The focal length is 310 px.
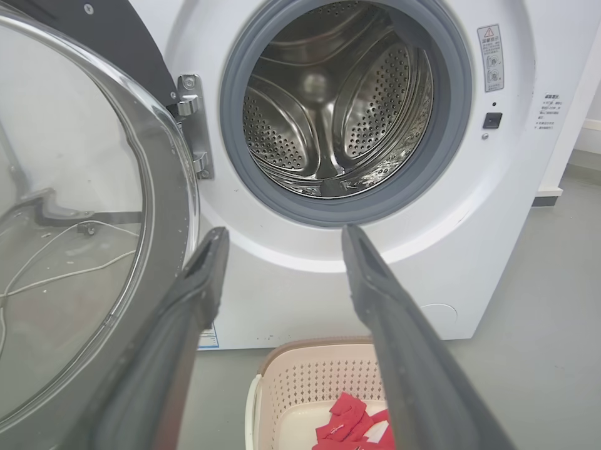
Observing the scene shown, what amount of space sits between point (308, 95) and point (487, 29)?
45.0cm

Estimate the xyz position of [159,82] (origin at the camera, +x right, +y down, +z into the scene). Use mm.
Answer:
(-150, -151, 315)

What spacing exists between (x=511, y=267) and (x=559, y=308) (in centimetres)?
15.6

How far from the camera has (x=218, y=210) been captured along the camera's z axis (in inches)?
18.93

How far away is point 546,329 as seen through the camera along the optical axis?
72.1cm

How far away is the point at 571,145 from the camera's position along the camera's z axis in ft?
3.630

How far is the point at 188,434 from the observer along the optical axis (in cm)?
53.5

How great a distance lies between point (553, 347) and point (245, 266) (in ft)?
2.295

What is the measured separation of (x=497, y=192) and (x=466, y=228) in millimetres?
72

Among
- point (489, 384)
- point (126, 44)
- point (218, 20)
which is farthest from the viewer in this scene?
point (489, 384)

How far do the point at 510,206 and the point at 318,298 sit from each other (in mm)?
350

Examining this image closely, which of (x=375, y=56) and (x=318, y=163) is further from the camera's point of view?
(x=318, y=163)

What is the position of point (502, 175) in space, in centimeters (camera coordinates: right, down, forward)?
(29.8, -7.4, 45.7)

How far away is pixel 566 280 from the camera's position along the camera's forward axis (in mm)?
857

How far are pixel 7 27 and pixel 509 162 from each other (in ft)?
1.829

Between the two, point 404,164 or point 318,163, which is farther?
point 318,163

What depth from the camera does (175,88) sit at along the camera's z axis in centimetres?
34.5

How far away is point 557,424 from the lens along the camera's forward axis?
546 millimetres

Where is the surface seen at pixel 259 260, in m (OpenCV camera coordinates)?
(-0.069, 0.059, 0.514)

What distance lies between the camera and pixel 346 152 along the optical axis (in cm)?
79.4

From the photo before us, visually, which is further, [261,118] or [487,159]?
[261,118]

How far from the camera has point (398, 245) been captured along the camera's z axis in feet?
1.745

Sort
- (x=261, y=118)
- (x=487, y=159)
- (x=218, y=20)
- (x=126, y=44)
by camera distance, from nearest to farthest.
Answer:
(x=126, y=44)
(x=218, y=20)
(x=487, y=159)
(x=261, y=118)
